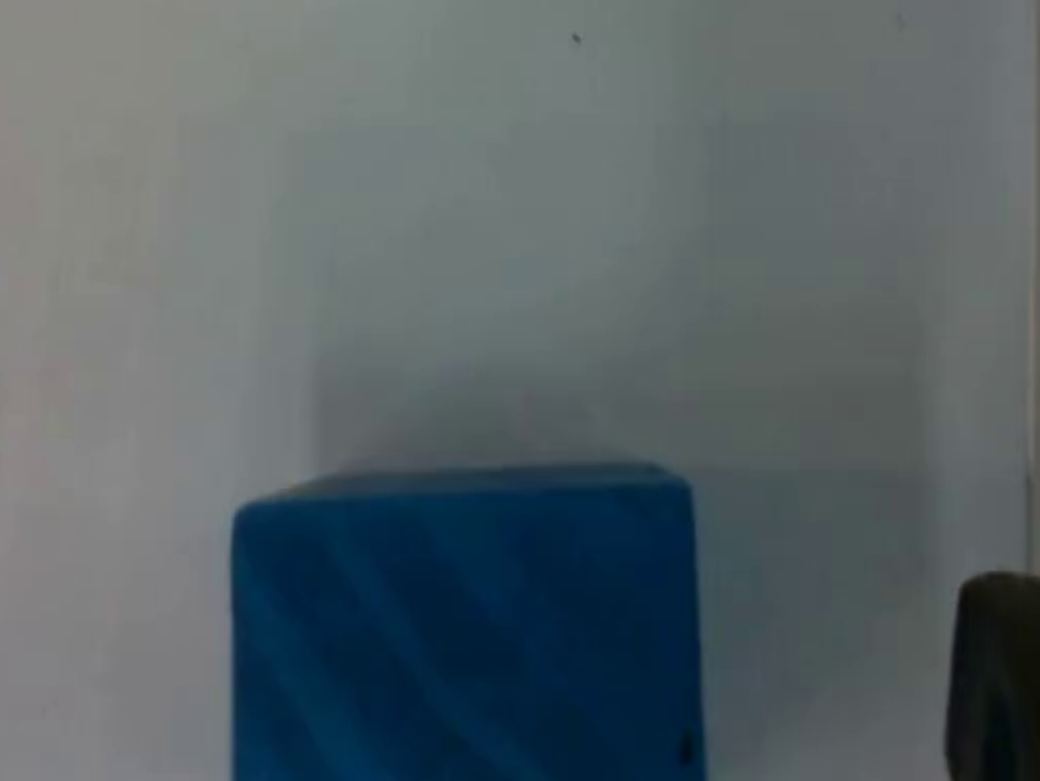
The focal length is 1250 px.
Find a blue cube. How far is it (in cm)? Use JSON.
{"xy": [474, 625], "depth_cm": 13.7}
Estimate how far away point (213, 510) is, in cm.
19.1
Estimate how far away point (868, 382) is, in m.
0.193
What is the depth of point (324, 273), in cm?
19.4
